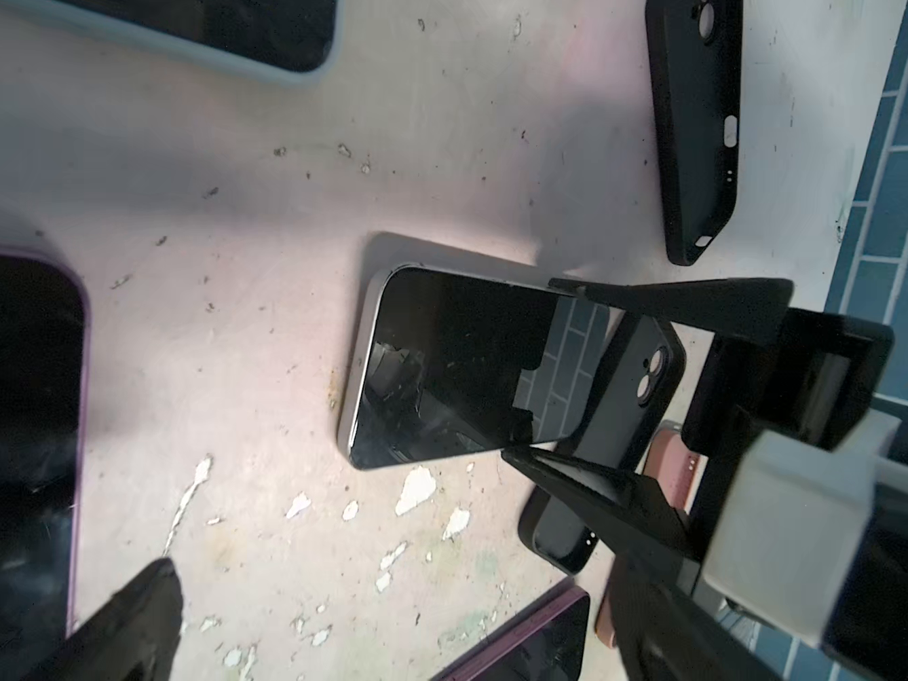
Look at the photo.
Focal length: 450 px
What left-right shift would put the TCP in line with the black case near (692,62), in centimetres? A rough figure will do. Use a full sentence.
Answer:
The horizontal offset in the image from the tool tip to the black case near (692,62) is 17 centimetres to the right.
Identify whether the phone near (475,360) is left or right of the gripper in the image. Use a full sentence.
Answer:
To bring the tool in line with the phone near (475,360), nudge it right.
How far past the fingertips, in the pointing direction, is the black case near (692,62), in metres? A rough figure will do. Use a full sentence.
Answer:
To be level with the black case near (692,62), the gripper must still advance 0.21 metres.
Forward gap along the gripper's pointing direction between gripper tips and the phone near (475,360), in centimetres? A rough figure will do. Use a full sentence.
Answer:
The approach-axis offset between the TCP and the phone near (475,360) is 10 centimetres.
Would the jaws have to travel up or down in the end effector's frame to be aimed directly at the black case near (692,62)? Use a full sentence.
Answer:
In the tool frame, the vertical direction toward the black case near (692,62) is up.
